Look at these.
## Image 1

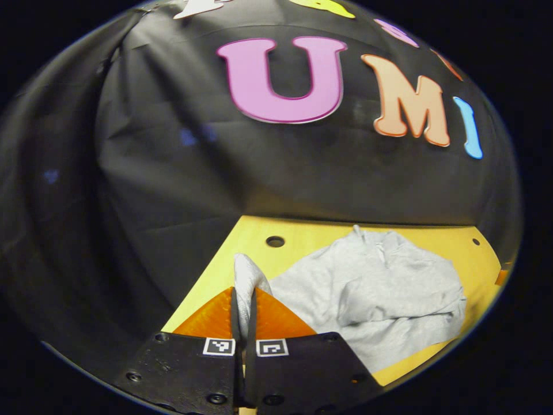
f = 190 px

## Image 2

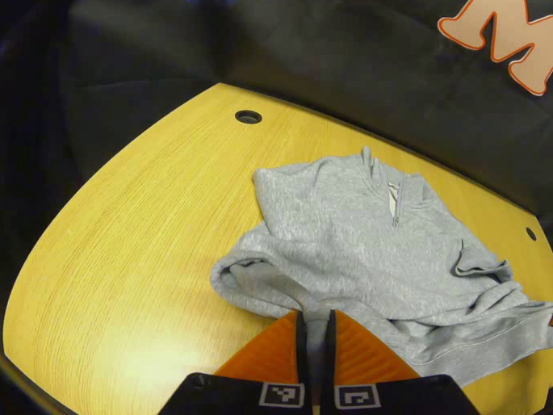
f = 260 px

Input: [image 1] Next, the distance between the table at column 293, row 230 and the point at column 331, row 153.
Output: ~264 mm
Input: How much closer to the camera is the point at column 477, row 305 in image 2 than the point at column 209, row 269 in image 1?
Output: 121 mm
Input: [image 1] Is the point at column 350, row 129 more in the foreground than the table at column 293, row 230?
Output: Yep
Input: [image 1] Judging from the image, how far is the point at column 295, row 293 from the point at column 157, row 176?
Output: ~475 mm
